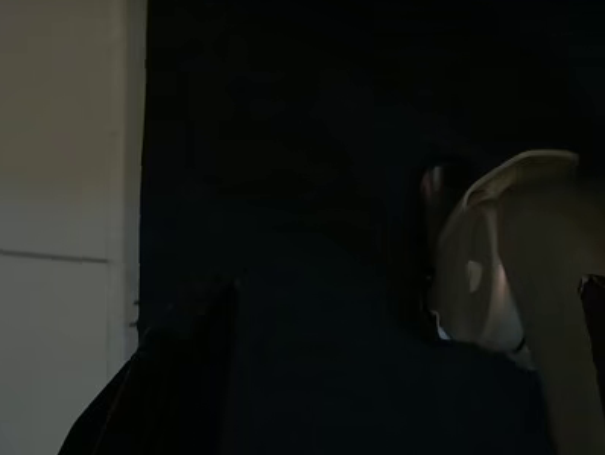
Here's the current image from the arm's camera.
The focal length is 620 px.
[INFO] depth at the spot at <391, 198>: 61.0 centimeters
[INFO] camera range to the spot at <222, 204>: 62.6 centimeters
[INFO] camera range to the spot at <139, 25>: 59.9 centimeters
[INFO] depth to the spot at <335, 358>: 64.7 centimeters
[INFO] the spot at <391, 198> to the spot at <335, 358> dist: 18.0 centimeters
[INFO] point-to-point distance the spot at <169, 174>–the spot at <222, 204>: 6.0 centimeters
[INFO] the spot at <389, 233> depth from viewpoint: 61.6 centimeters
